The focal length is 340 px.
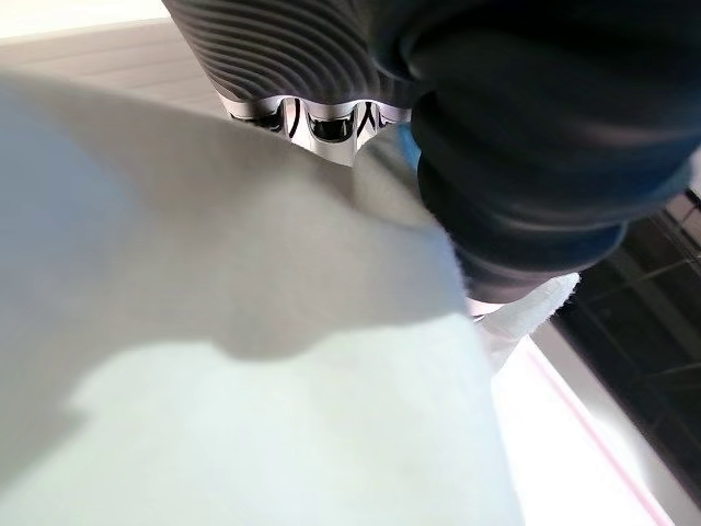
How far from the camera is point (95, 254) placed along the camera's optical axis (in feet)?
0.255

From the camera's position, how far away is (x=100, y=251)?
7.8 cm

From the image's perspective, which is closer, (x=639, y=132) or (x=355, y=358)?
(x=639, y=132)

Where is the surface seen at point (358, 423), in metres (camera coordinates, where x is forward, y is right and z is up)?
(0.065, 0.000, -0.027)

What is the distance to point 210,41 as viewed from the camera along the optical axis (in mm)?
66

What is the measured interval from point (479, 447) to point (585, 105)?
0.174ft

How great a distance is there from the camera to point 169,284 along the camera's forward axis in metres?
0.076

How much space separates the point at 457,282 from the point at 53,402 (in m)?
0.081

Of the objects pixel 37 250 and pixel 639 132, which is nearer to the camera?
pixel 639 132

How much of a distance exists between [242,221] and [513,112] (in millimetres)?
58

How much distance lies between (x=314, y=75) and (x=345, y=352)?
58mm

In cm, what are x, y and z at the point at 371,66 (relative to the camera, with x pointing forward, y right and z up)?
(6.5, 0.2, 4.1)

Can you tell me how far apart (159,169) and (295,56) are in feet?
0.131

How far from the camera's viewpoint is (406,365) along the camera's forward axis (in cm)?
7.0

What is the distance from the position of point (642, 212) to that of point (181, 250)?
95 millimetres

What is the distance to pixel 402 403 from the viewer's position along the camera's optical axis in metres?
0.067

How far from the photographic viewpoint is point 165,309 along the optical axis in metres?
0.073

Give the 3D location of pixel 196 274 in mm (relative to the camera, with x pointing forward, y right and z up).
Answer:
(76, -36, 2)

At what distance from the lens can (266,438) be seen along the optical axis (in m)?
0.062

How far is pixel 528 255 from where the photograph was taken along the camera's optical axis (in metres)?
0.069

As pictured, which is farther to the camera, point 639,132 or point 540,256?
point 540,256
